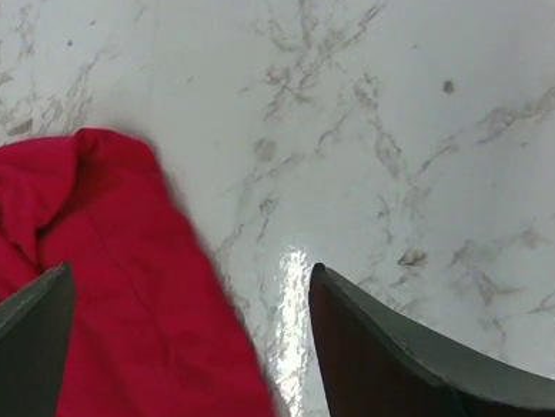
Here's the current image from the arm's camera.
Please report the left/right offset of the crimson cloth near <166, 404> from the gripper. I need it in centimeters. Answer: Should be 1.5 cm to the left.
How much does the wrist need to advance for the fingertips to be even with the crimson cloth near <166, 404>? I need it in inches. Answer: Approximately 1.4 in.
